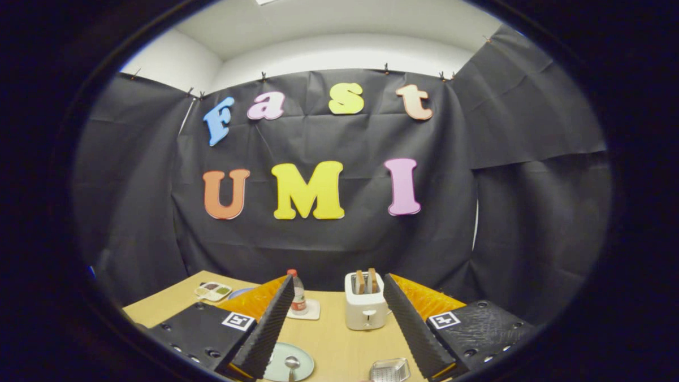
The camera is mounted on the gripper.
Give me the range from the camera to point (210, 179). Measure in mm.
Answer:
Approximately 878mm.
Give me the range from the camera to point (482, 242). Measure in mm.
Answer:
Approximately 619mm.
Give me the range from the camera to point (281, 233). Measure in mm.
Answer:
Approximately 846mm.
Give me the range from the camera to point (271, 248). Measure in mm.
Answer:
Approximately 833mm.
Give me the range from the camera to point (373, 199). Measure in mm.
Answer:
Approximately 836mm.
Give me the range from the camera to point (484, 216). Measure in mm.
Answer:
Approximately 631mm.
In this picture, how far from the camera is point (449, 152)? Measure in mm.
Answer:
Approximately 771mm.
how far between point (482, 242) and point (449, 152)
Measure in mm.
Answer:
Approximately 532mm.
